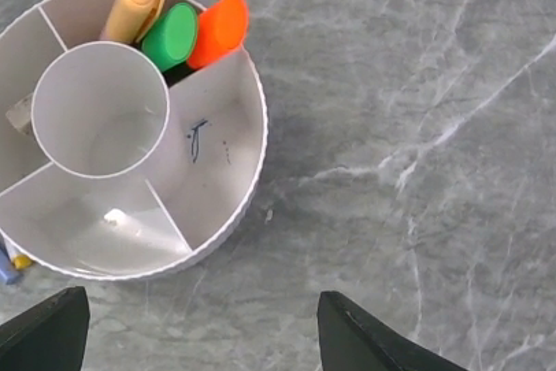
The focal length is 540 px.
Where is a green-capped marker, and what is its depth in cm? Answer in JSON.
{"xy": [170, 43], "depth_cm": 23.4}
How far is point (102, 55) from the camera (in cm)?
24.7
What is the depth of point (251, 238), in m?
0.348
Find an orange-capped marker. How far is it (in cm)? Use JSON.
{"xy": [225, 19], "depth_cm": 23.8}
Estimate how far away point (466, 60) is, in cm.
35.6
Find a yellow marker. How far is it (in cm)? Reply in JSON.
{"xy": [136, 8], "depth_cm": 22.4}
